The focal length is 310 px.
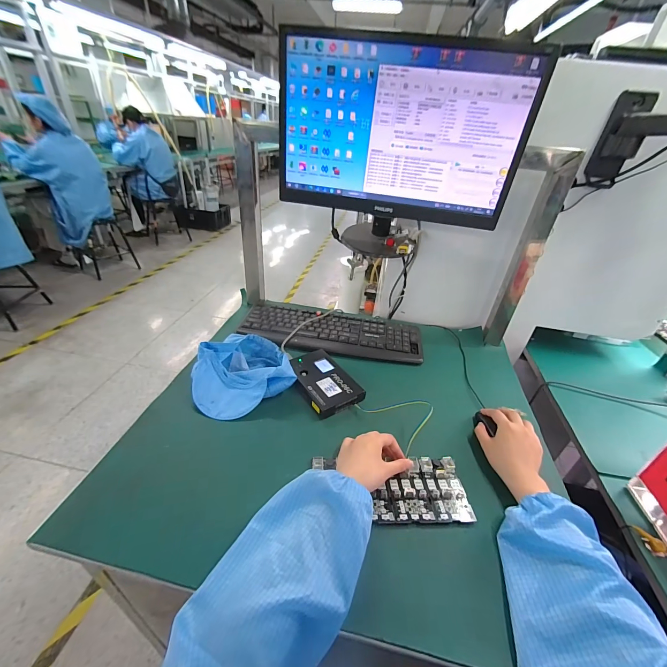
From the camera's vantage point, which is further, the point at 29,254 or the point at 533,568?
the point at 29,254

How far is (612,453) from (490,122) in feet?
2.064

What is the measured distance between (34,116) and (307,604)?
2.624 m

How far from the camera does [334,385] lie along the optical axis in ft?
1.987

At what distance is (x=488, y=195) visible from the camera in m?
0.579

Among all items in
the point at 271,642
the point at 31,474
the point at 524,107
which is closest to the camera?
the point at 271,642

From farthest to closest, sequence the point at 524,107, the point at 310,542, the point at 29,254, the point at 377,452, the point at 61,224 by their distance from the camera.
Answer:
the point at 61,224 → the point at 29,254 → the point at 524,107 → the point at 377,452 → the point at 310,542

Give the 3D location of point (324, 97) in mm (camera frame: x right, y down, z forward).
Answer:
(-16, -408, 544)

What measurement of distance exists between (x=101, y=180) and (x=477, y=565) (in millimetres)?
2749

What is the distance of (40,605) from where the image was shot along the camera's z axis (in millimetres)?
892

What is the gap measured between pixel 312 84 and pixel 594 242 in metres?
0.749

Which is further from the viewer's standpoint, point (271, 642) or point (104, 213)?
point (104, 213)

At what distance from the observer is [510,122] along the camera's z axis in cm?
51.6

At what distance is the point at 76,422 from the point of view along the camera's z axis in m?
1.363

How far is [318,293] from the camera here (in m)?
2.618

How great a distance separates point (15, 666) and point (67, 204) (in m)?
2.246

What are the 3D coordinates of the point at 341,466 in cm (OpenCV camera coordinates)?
(1.2, 18.9, 44.7)

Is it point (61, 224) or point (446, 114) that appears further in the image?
point (61, 224)

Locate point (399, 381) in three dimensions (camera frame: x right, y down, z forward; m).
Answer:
(0.139, 0.100, 0.659)

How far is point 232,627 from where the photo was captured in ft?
0.954

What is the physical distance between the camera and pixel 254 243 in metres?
0.762

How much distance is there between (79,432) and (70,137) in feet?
5.848

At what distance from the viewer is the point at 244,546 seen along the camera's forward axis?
0.364 m
